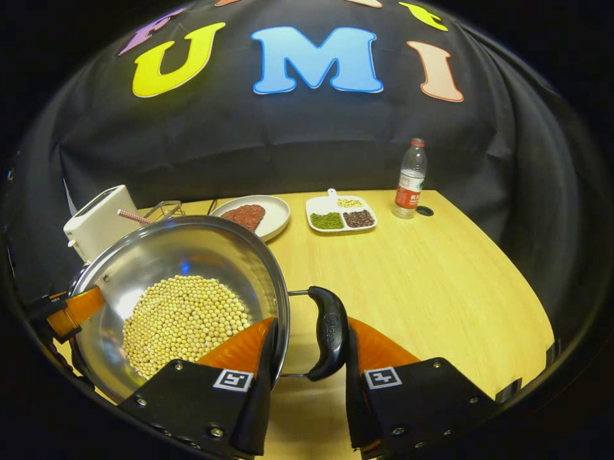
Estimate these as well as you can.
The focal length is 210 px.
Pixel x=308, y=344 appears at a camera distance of 9.0 inches.
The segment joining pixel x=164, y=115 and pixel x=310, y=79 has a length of 17.2 inches.
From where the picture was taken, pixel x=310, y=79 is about 15.9 inches away.
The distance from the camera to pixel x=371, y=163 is 21.9 inches.
